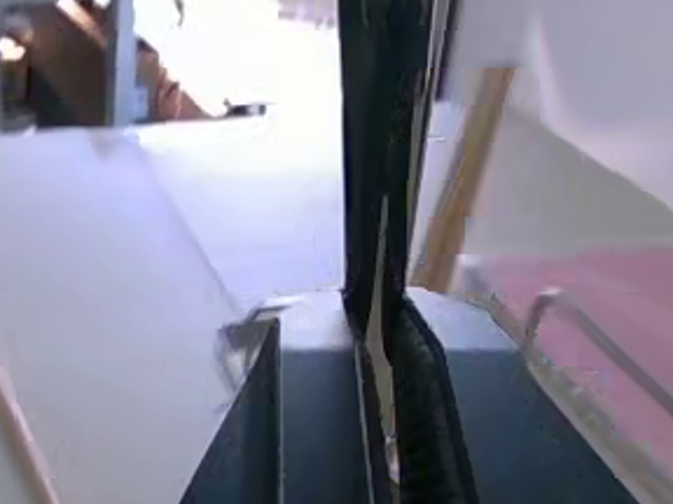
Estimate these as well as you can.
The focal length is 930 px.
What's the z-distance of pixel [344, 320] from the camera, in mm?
89 millimeters.

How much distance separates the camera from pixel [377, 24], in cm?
8.1 centimeters.

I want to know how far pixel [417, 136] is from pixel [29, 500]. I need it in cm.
36.3 centimeters.

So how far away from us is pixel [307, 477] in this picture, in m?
0.068 meters.

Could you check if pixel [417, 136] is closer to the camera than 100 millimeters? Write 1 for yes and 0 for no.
1

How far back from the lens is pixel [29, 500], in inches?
15.6 inches.

